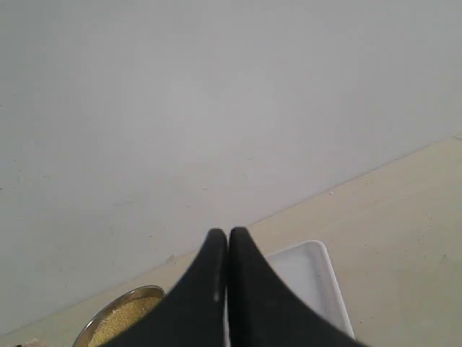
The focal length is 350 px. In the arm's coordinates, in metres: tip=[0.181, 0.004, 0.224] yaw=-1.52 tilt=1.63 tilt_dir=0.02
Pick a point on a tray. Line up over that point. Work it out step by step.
Tray: pixel (307, 278)
Spot straight below the gripper: below the picture
Error right in the picture ≈ -0.004 m
Error up in the picture ≈ 0.311 m
Picture right, in the arm's axes = (cos(yaw), sin(yaw)) = (cos(-1.52), sin(-1.52)) = (0.051, -0.999)
Picture up, in the arm's axes = (-sin(yaw), cos(yaw)) = (0.999, 0.051)
Move = error right × picture right + error up × picture up = -0.004 × (0.051, -0.999) + 0.311 × (0.999, 0.051) = (0.310, 0.020) m
Target = tip + move = (0.181, 0.004) + (0.310, 0.020) = (0.491, 0.024) m
Distance to move = √(0.310² + 0.020²) = 0.311 m
Lined up already (within 0.02 m)? 0.311 ≥ 0.02, so no
